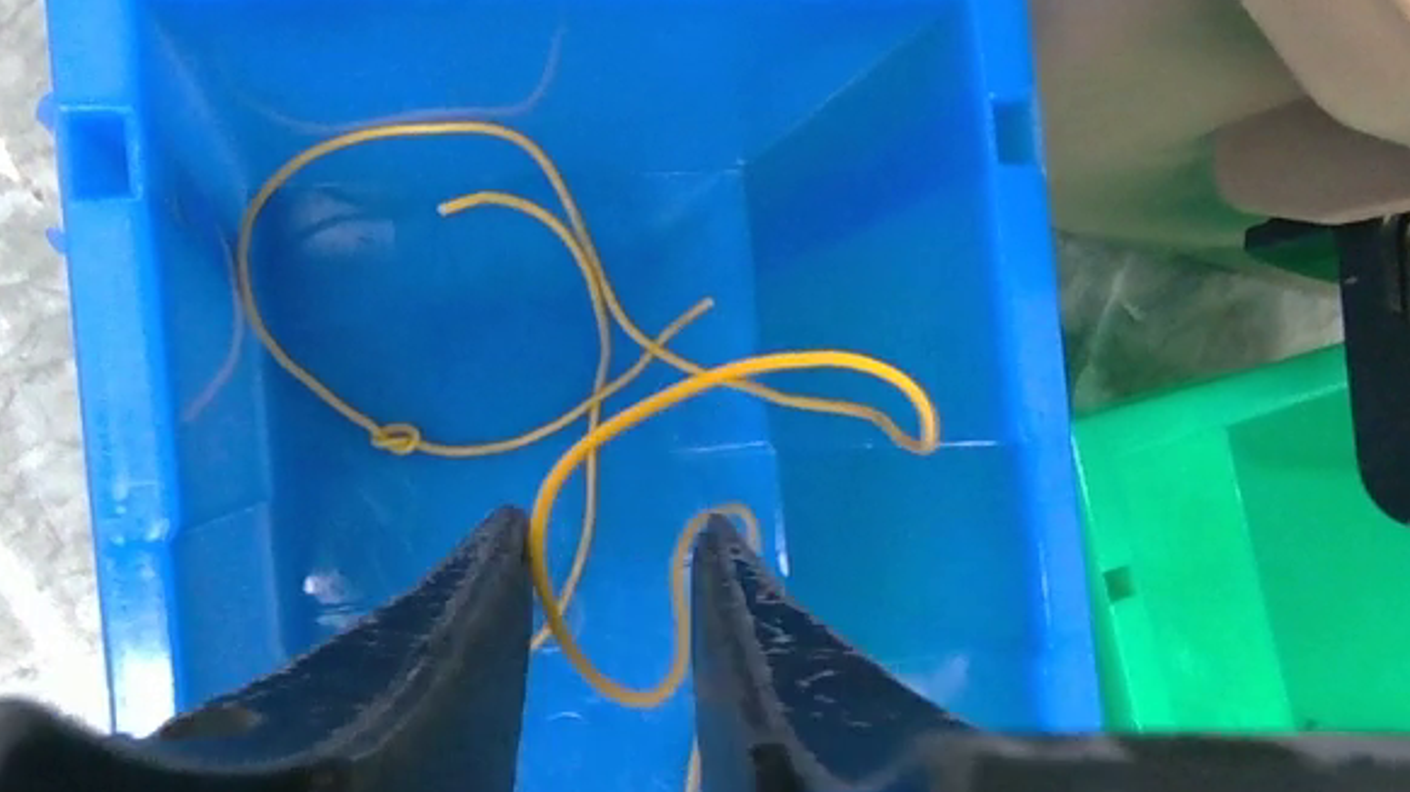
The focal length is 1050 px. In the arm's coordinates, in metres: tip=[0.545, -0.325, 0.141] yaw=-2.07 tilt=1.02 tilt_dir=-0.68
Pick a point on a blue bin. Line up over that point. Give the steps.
Blue bin: at (754, 64)
Going straight down, the gripper lands at: (505, 528)
Error right in the image ≈ 0.034 m
Error up in the image ≈ 0.089 m
Image right, in the arm's axes = (cos(yaw), sin(yaw)) = (cos(-2.07), sin(-2.07)) = (-0.479, -0.878)
Image up, in the arm's axes = (-sin(yaw), cos(yaw)) = (0.878, -0.479)
Move = error right · image right + error up · image up = 0.034 · (-0.479, -0.878) + 0.089 · (0.878, -0.479) = (0.062, -0.072) m
Target = tip + move = (0.545, -0.325) + (0.062, -0.072) = (0.607, -0.397) m
Distance to move = √(0.062² + (-0.072)²) = 0.095 m
Lined up before the move (within 0.02 m)? 0.095 ≥ 0.02, so no
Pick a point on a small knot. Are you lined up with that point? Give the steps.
Small knot: at (398, 437)
Going straight down, the gripper lands at: (505, 528)
Error right in the image ≈ -0.027 m
Error up in the image ≈ 0.022 m
Image right, in the arm's axes = (cos(yaw), sin(yaw)) = (cos(-2.07), sin(-2.07)) = (-0.479, -0.878)
Image up, in the arm's axes = (-sin(yaw), cos(yaw)) = (0.878, -0.479)
Move = error right · image right + error up · image up = -0.027 · (-0.479, -0.878) + 0.022 · (0.878, -0.479) = (0.032, 0.013) m
Target = tip + move = (0.545, -0.325) + (0.032, 0.013) = (0.577, -0.312) m
Distance to move = √(0.032² + 0.013²) = 0.035 m
Lined up (within 0.02 m)? 0.035 ≥ 0.02, so no
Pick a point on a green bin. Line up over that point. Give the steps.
Green bin: at (1297, 613)
Going straight down, the gripper lands at: (505, 528)
Error right in the image ≈ 0.230 m
Error up in the image ≈ -0.024 m
Image right, in the arm's axes = (cos(yaw), sin(yaw)) = (cos(-2.07), sin(-2.07)) = (-0.479, -0.878)
Image up, in the arm's axes = (-sin(yaw), cos(yaw)) = (0.878, -0.479)
Move = error right · image right + error up · image up = 0.230 · (-0.479, -0.878) + (-0.024) · (0.878, -0.479) = (-0.131, -0.190) m
Target = tip + move = (0.545, -0.325) + (-0.131, -0.190) = (0.414, -0.515) m
Distance to move = √((-0.131)² + (-0.190)²) = 0.231 m
Lined up before the move (within 0.02 m)? 0.231 ≥ 0.02, so no
